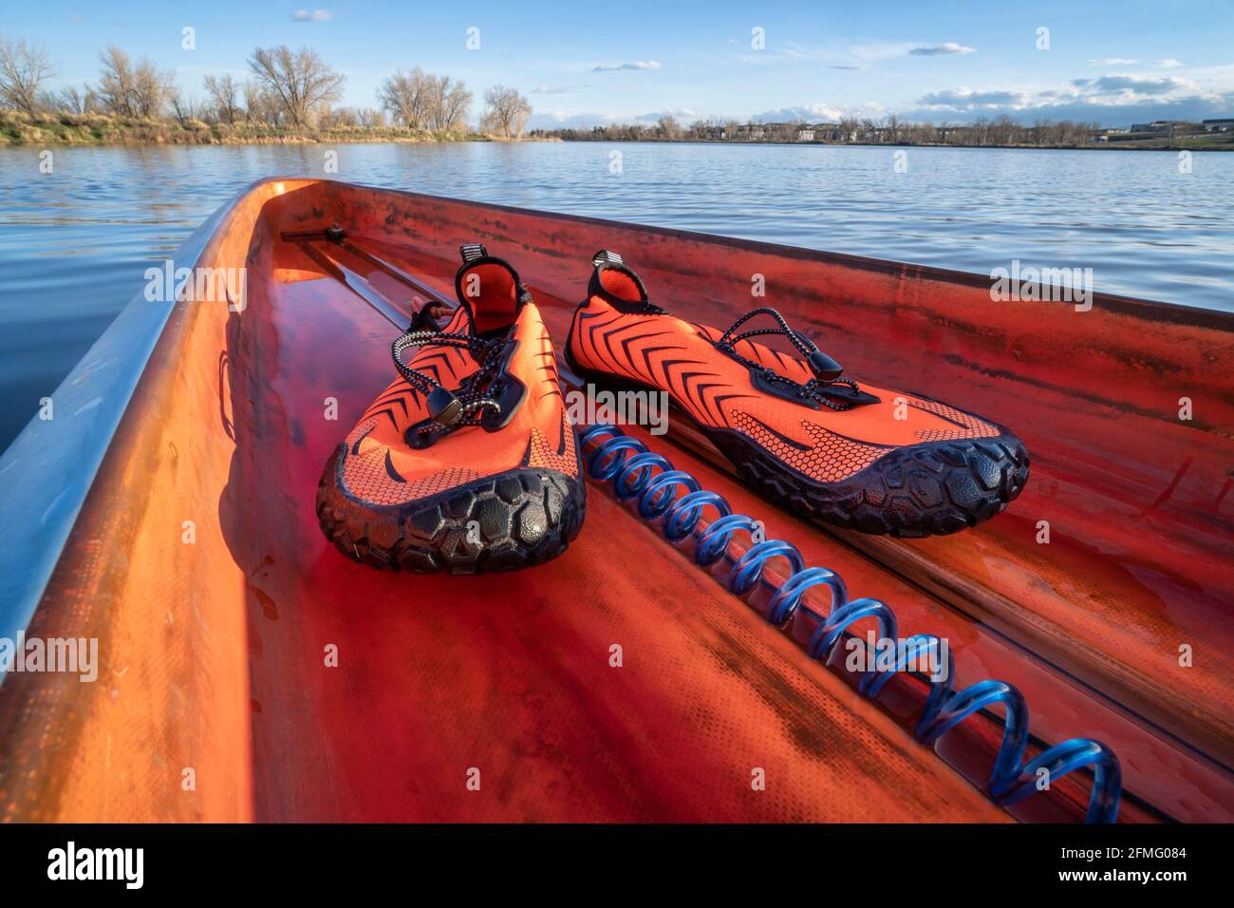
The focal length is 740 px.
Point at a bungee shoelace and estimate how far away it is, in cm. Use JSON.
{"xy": [802, 348], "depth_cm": 40.7}
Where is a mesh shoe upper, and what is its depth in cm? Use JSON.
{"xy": [736, 391], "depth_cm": 41.9}
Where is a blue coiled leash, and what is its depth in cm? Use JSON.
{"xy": [831, 628], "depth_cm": 29.0}
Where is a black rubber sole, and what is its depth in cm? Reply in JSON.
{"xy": [884, 483], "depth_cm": 34.8}
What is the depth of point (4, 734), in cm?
16.0
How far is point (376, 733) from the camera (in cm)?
26.6
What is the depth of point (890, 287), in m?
0.54
